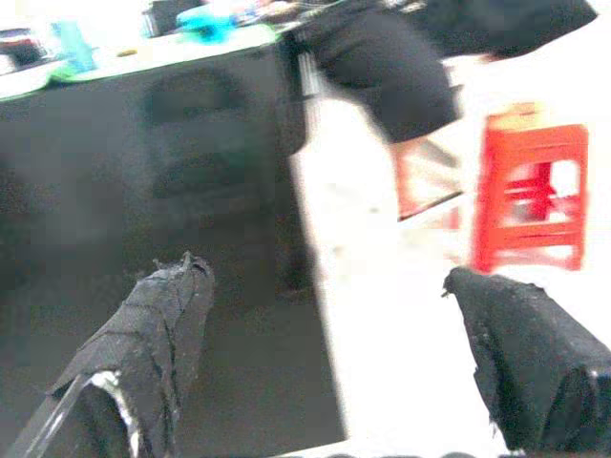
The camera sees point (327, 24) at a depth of 93.8 cm.
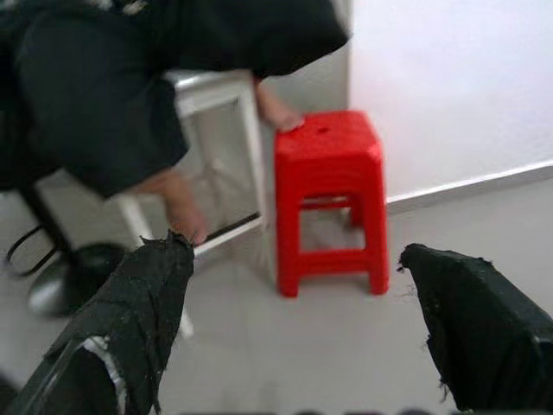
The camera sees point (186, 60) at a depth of 65.6 cm.
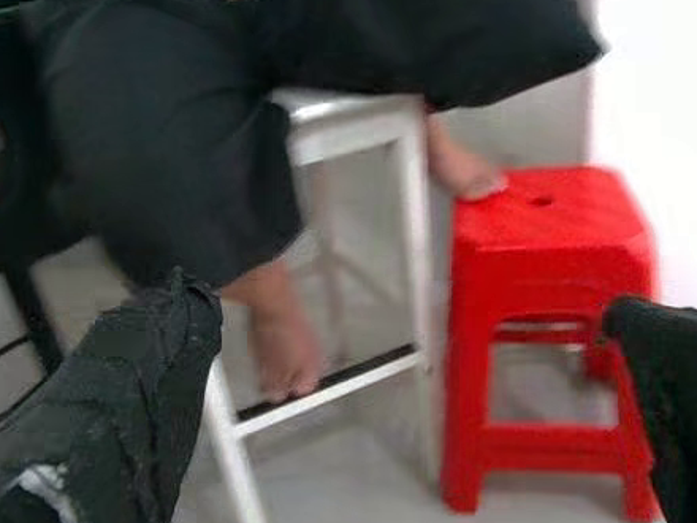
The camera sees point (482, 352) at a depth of 86.0 cm.
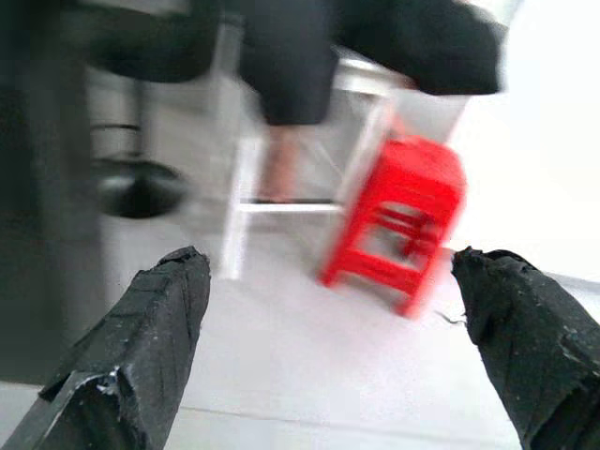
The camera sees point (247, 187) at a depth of 96.3 cm.
